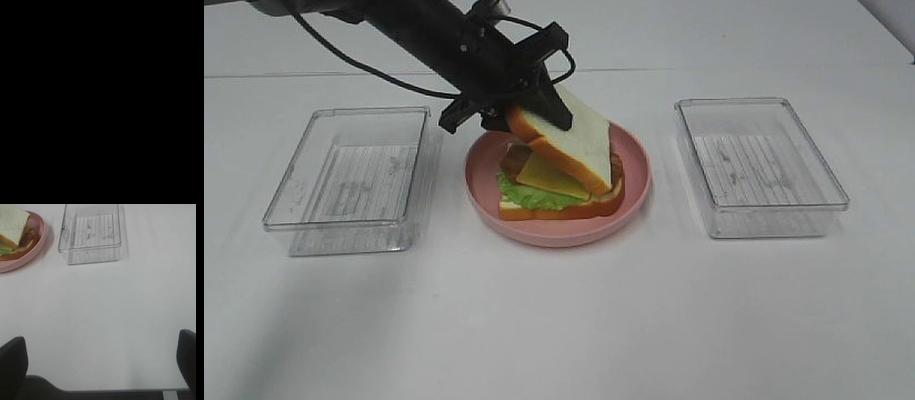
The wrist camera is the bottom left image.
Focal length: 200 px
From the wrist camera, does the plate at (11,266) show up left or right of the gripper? left
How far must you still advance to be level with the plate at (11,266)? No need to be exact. 0.34 metres
